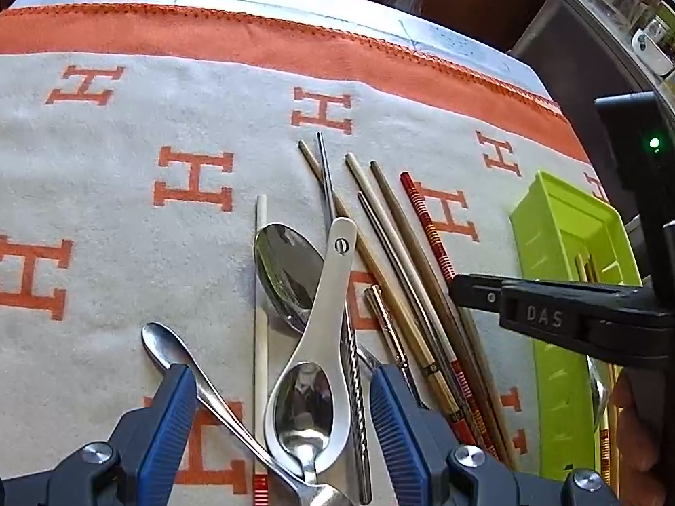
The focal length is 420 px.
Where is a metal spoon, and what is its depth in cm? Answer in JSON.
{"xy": [288, 264], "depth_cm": 20.4}
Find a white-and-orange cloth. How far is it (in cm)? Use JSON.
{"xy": [70, 197], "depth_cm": 21.5}
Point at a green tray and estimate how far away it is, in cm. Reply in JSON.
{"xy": [579, 230], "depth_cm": 30.8}
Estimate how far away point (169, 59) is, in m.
0.285
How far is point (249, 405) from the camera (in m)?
0.191
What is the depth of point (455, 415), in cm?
20.2
